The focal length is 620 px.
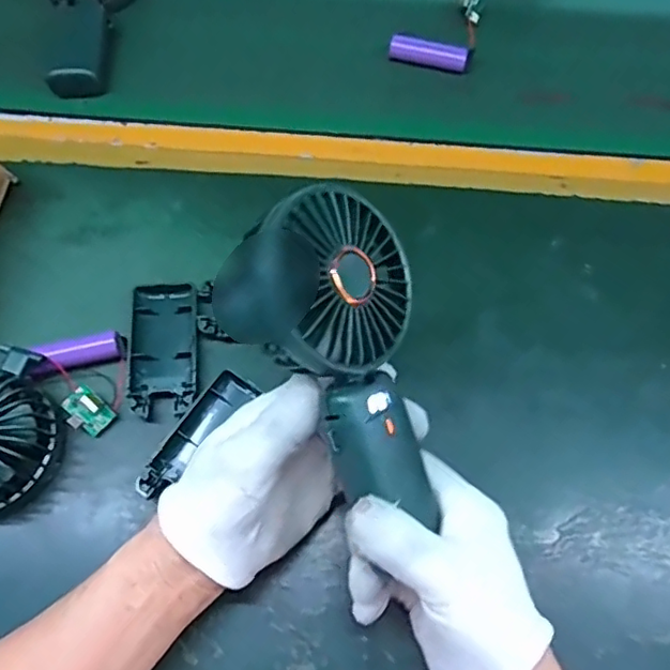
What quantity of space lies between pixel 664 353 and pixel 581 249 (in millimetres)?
93

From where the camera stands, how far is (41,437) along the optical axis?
379mm

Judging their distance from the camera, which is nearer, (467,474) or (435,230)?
(467,474)

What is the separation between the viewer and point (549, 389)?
419 mm

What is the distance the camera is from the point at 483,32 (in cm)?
54.8

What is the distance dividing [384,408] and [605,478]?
0.606 feet

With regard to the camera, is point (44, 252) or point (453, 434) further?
point (44, 252)

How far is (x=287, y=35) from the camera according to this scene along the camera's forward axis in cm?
54.6

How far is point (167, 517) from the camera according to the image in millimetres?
307

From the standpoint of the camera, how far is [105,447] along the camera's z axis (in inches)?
15.95

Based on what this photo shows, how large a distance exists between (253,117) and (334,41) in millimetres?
104

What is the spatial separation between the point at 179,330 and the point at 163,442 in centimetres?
8.3

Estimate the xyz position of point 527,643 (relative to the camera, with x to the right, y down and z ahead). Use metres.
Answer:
(0.086, 0.138, 0.277)

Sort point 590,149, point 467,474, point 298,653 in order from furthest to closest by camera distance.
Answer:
point 590,149 > point 467,474 > point 298,653

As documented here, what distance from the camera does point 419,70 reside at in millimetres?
538

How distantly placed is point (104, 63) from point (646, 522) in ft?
1.780

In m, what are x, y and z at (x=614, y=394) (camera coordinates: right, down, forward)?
(0.187, 0.040, 0.415)

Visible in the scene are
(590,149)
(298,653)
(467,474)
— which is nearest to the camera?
(298,653)

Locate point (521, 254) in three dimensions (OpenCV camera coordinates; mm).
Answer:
(139, -60, 460)

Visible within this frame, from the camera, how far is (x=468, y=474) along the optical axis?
0.400 metres

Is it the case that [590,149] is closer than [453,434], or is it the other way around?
[453,434]

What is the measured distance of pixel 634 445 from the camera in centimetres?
40.3

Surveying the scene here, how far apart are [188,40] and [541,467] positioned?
456mm
